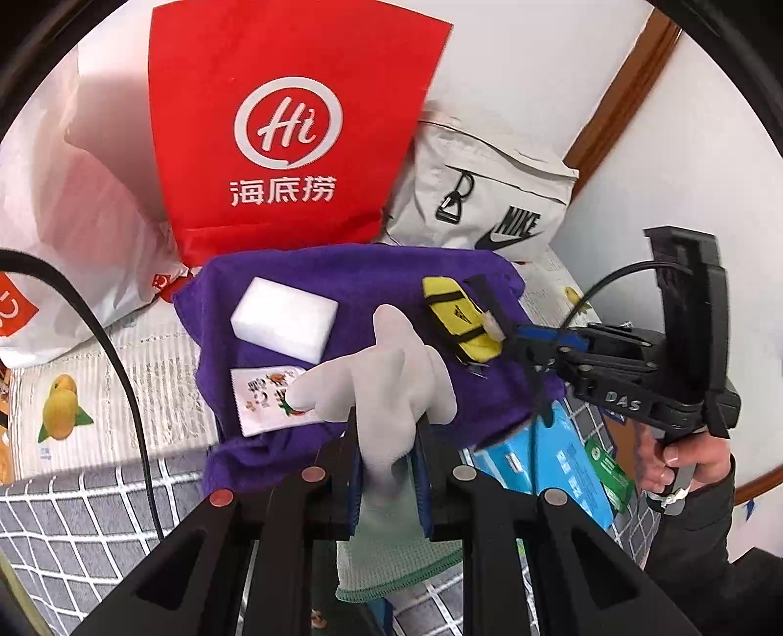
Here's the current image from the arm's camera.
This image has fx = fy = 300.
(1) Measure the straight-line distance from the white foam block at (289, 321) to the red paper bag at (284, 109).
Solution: 171 mm
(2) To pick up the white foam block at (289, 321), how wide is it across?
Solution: 55 mm
